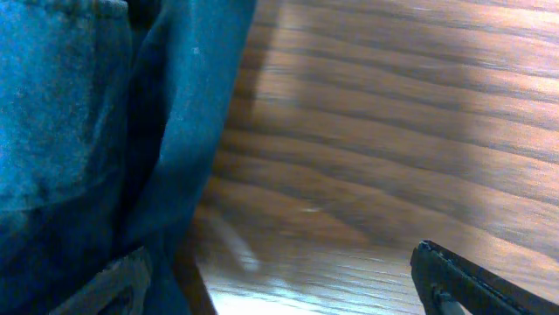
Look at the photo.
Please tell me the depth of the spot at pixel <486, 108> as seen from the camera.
0.105 m
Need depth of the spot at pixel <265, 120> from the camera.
0.112 m
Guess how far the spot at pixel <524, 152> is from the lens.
0.104 m
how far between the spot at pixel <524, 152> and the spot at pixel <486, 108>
0.021 m
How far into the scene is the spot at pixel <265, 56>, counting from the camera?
0.112 m
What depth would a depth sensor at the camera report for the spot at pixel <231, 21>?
0.106 m
